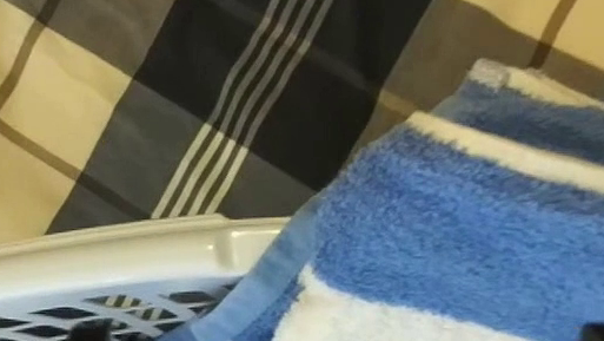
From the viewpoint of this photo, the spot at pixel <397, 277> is 31.4 cm away.
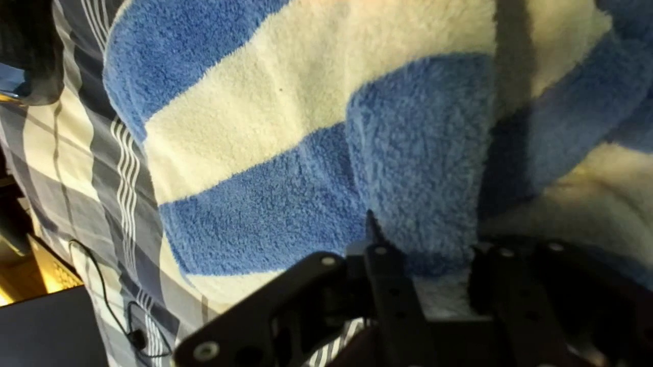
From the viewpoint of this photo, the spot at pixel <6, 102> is 54.9 cm away.
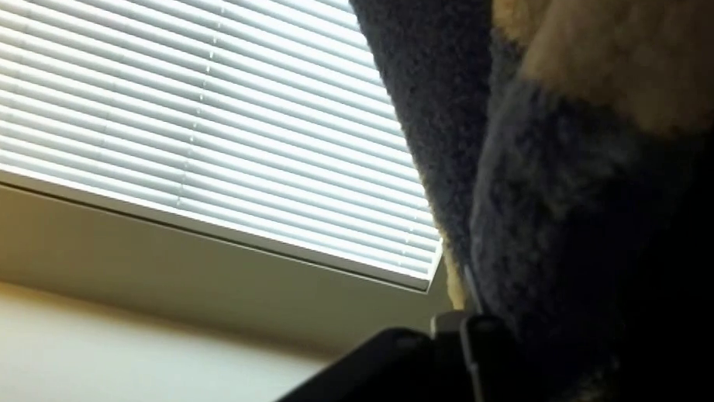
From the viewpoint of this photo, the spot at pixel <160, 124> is 109.7 cm away.
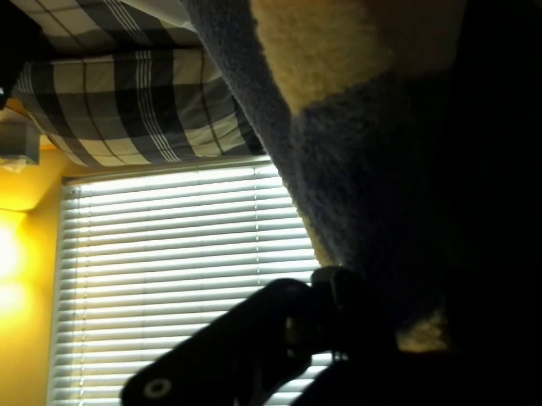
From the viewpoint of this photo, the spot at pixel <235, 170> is 148.0 cm away.
